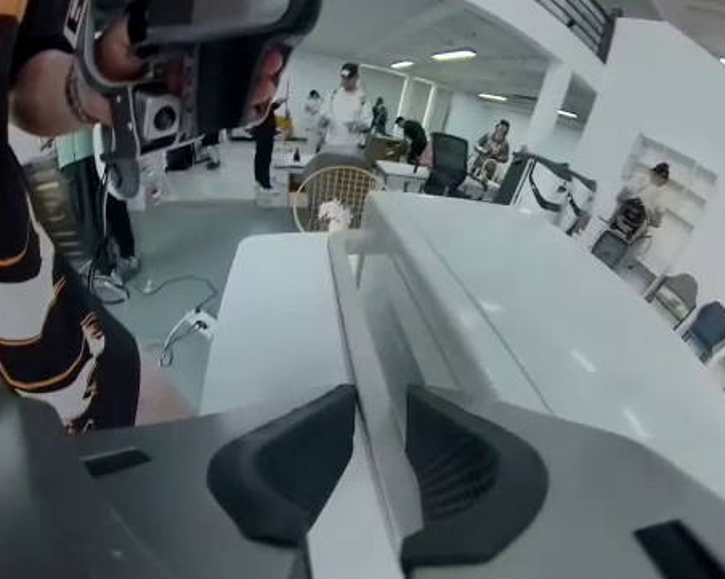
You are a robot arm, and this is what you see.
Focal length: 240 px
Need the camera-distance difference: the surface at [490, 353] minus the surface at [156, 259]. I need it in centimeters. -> Approximately -143 cm.
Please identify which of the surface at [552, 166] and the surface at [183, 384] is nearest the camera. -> The surface at [183, 384].
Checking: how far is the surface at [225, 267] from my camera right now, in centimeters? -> Approximately 161 cm.
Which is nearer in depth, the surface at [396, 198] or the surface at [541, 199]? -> The surface at [396, 198].
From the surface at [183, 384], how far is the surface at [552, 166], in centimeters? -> Approximately 346 cm.
